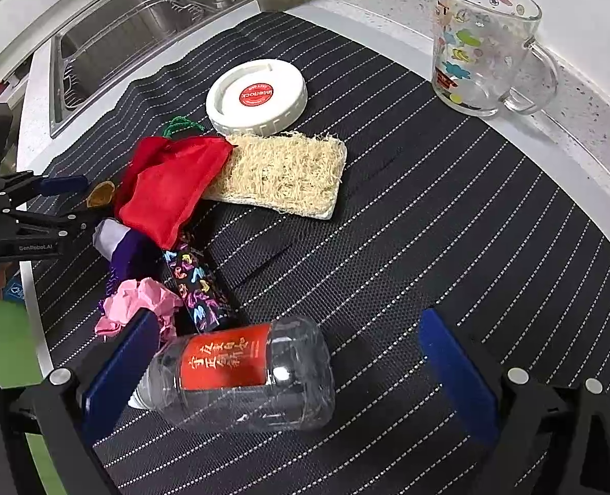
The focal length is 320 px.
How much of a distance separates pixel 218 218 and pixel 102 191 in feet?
0.425

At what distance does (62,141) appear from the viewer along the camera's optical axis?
32.3cm

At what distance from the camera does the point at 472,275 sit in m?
0.189

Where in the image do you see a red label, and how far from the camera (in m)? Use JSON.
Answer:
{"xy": [243, 376], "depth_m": 0.129}

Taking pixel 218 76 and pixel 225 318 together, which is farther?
pixel 218 76

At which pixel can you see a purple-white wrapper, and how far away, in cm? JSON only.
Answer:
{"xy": [122, 246], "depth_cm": 20.8}

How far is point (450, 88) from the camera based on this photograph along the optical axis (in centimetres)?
21.7

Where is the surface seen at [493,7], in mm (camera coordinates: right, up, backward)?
(167, 199, -174)

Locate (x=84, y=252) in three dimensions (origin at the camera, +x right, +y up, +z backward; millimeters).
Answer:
(-205, -9, -243)

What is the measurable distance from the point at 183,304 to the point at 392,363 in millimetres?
140

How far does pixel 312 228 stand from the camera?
219 mm

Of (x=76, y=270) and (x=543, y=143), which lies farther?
(x=76, y=270)

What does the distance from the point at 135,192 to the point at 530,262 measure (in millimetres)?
304

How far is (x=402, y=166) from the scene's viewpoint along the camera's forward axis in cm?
22.6

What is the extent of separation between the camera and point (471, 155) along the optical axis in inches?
8.69

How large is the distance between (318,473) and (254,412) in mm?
78

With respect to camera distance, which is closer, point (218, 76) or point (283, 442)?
point (283, 442)

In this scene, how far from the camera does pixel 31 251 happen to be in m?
0.164

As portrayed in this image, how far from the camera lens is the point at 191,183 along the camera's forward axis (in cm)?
20.9

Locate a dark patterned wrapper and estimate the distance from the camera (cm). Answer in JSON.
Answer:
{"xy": [197, 282], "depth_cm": 19.1}

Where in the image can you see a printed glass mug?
(476, 43)
